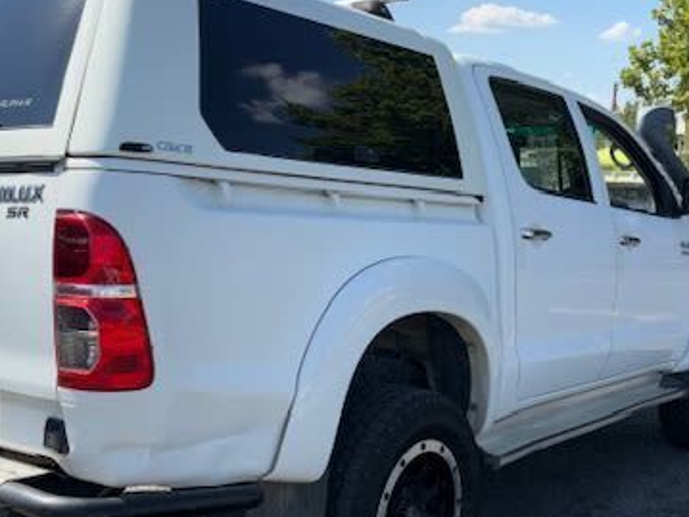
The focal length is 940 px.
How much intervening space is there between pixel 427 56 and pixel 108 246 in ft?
5.72

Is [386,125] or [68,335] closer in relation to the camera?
[68,335]

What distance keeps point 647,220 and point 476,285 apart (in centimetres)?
181

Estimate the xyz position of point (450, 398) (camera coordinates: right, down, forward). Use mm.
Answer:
(409, 545, 3651)

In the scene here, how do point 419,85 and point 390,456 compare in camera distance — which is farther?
point 419,85

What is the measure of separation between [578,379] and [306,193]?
211cm

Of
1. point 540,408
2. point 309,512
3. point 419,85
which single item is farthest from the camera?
point 540,408

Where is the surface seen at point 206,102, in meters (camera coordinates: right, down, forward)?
(-0.39, -0.43, 2.65)

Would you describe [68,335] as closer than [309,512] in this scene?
Yes

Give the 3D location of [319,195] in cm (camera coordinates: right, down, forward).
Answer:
(-8, -19, 292)

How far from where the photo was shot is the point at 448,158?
11.7ft

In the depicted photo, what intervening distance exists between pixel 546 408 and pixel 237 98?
7.32ft

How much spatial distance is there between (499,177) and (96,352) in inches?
78.4

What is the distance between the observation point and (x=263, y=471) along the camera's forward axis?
2707mm

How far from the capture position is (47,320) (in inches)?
95.1

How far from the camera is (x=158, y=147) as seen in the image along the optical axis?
8.07 feet

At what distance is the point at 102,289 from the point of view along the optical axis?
2.34 metres

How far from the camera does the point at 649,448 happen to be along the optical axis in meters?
5.68

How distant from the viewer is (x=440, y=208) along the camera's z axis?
3.45 metres

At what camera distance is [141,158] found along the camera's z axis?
243 centimetres

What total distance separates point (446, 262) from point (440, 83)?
73 centimetres

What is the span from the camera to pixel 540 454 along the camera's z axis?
550 cm

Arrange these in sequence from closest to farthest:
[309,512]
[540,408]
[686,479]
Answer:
[309,512] < [540,408] < [686,479]
